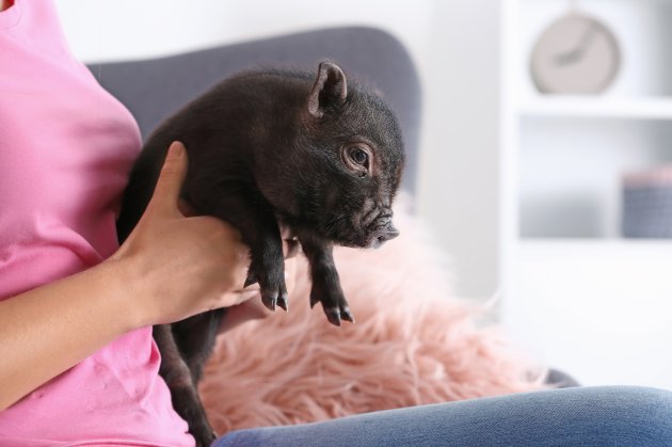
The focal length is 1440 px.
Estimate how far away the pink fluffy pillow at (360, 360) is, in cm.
151.5
